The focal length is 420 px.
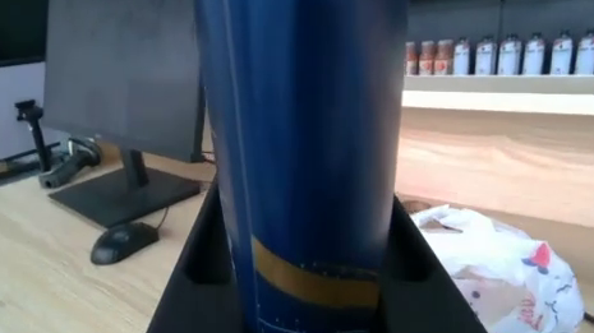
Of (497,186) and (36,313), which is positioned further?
(497,186)

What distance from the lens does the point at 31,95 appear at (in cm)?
104.7

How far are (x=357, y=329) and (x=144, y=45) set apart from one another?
1.879 ft

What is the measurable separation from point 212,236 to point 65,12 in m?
0.805

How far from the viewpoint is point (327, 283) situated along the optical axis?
0.067 meters

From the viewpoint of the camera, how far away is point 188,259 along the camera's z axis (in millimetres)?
81

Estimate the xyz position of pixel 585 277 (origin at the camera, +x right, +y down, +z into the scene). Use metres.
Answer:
(0.285, 0.111, 0.431)

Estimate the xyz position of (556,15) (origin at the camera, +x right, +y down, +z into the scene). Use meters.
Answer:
(1.043, -0.608, 1.761)

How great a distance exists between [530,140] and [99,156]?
0.752 metres

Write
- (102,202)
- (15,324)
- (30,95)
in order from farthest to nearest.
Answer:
(30,95) > (102,202) > (15,324)

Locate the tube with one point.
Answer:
(297, 110)

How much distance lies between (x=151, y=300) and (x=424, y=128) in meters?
0.413

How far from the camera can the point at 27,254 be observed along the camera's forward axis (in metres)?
0.514

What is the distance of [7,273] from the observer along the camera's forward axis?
0.470 meters

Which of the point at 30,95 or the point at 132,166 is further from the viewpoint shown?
the point at 30,95

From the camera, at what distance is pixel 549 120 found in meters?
0.500

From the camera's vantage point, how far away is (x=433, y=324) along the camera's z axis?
0.232ft

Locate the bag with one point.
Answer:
(502, 282)

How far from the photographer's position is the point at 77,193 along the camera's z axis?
0.677 m
